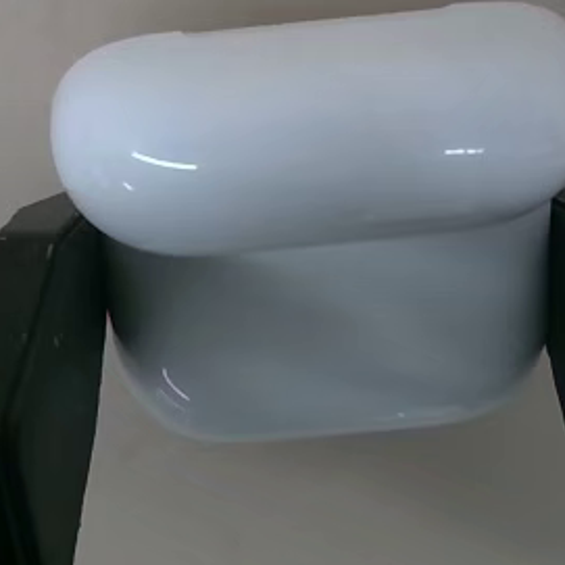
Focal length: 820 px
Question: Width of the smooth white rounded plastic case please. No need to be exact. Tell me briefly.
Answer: I'd estimate 5 cm.

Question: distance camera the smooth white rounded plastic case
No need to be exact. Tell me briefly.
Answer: Looks like 8 cm.

